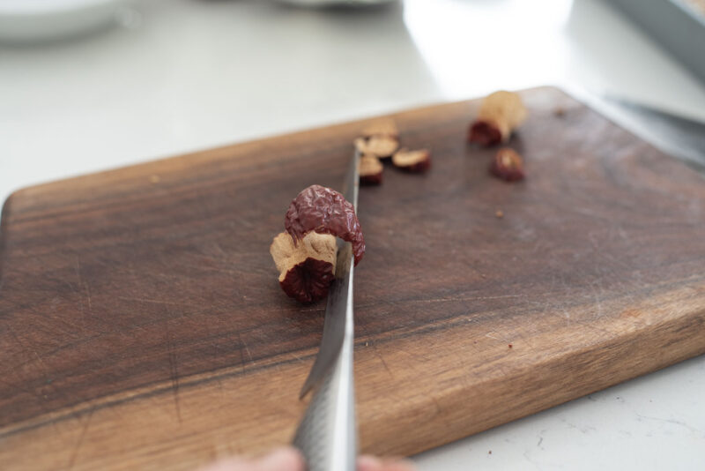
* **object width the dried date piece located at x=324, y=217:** 2.3 cm.
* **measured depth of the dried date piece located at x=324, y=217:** 34.9 cm.
